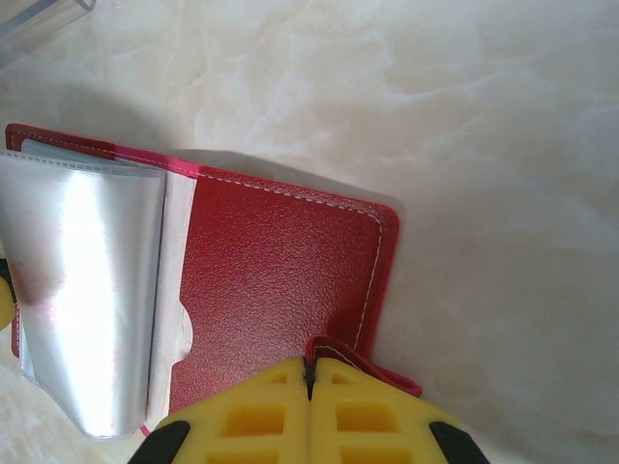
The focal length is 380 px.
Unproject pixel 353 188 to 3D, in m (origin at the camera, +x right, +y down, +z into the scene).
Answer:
(0.011, -0.012, 0.096)

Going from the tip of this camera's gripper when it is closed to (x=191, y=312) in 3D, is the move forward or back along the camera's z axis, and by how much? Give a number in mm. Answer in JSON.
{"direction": "forward", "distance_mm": 30}

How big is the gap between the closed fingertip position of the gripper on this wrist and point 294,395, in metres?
0.022

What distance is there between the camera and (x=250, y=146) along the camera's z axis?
10.9 cm

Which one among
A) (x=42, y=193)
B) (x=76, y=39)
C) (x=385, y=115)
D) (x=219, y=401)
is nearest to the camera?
(x=219, y=401)

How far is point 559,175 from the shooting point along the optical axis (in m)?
0.076

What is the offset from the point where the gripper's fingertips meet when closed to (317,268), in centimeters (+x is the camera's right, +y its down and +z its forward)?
(0.1, -2.7, 0.7)

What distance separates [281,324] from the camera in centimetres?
10.8

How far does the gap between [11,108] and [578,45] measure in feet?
0.670

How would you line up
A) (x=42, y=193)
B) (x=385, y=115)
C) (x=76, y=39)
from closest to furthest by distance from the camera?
(x=385, y=115)
(x=42, y=193)
(x=76, y=39)

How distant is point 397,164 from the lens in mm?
91

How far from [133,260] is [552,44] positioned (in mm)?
120

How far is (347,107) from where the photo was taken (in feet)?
0.310

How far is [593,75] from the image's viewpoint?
72 mm

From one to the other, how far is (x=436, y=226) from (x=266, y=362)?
0.204 feet

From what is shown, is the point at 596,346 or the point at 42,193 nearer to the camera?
the point at 596,346

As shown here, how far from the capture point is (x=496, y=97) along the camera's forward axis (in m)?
0.079

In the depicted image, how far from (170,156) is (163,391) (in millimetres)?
83

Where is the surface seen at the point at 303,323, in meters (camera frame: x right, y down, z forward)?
(-0.002, 0.024, 0.104)

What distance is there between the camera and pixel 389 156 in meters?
0.091

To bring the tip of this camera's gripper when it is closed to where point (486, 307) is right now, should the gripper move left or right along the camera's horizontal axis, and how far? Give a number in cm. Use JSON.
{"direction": "right", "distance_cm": 3.9}

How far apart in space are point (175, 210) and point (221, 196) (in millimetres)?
19

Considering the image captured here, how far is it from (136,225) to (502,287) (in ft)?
0.333

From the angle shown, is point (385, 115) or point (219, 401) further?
point (385, 115)

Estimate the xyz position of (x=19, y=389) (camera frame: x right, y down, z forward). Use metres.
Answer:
(-0.146, 0.077, 0.190)

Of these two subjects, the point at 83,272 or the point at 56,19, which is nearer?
the point at 83,272

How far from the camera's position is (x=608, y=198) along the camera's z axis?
0.073 meters
